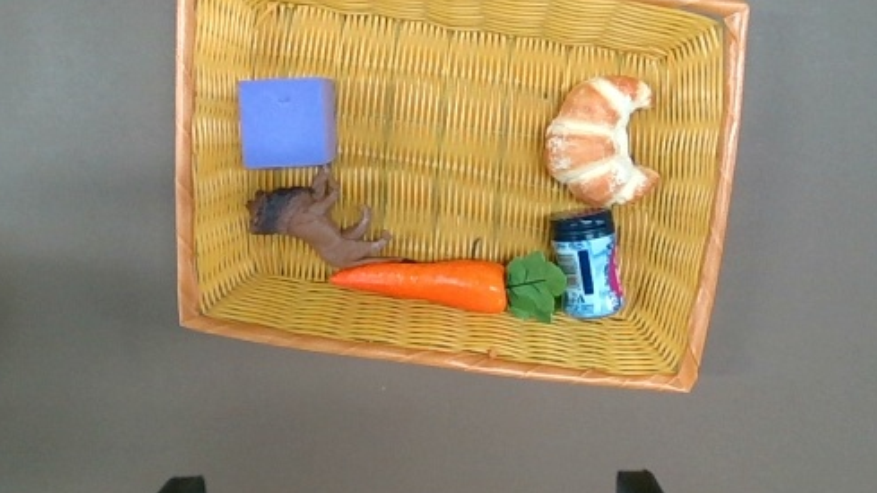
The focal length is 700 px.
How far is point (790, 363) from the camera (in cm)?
57.4
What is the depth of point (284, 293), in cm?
55.5
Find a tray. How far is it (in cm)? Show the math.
Position in the image: (709, 190)
Endpoints: (177, 135), (729, 197)
Size in pixels = sqrt((729 - 177)^2 + (197 - 135)^2) = 555 px
Actual size ≈ 39.8 cm
Distance from the camera = focal length * actual size / size in pixels = 700 * 39.8 / 555 = 50.2 cm
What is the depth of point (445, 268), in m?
0.549
